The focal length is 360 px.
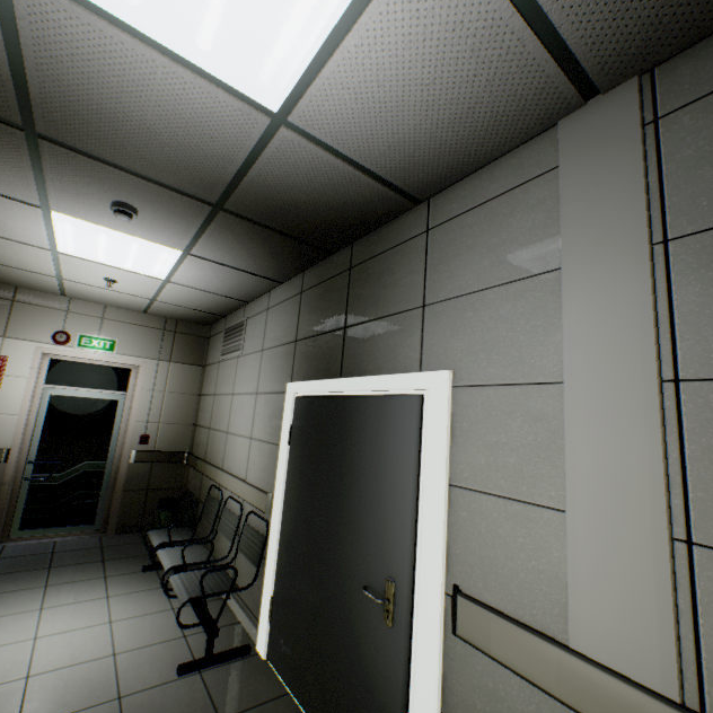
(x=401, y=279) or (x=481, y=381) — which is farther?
(x=401, y=279)

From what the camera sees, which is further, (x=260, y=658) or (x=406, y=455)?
(x=260, y=658)

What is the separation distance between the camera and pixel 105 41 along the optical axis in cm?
142

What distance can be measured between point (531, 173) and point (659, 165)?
520 millimetres

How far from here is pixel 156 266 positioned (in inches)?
147

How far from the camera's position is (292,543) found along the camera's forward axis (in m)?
2.79

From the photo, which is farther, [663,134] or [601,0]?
[663,134]

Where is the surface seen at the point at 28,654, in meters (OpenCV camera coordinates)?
(-2.43, 2.21, 2.67)

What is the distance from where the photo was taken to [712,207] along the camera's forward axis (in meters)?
1.17

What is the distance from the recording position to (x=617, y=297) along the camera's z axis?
1.32 metres

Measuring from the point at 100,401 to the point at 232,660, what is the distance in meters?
4.24

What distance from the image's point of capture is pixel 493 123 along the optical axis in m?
1.66

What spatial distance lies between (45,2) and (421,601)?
290 centimetres

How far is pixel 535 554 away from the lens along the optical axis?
1.42 meters

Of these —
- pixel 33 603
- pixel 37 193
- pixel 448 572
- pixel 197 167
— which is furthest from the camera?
pixel 33 603

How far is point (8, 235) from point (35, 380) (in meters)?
2.44

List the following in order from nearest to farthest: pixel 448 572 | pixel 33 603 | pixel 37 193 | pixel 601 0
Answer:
pixel 601 0 < pixel 448 572 < pixel 37 193 < pixel 33 603

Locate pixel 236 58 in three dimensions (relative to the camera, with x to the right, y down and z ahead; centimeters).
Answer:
(-49, -120, 145)

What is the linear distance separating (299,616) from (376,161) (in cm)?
300

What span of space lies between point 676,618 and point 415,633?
1.11 m

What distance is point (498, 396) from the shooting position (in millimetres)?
1663

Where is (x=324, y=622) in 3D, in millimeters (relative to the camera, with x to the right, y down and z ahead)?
(-208, 1708, 2324)

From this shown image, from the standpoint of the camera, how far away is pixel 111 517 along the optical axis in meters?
5.24
